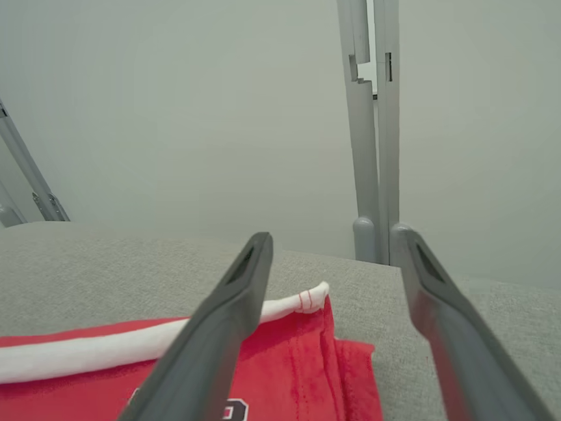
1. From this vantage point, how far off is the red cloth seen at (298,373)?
approx. 15.6 cm
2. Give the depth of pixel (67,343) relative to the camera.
approx. 18.2 cm
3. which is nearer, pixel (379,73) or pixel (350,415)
pixel (350,415)
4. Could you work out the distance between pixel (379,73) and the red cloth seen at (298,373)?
approx. 39.7 cm
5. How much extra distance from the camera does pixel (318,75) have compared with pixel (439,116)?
approx. 7.0 cm
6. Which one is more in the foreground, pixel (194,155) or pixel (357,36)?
pixel (357,36)
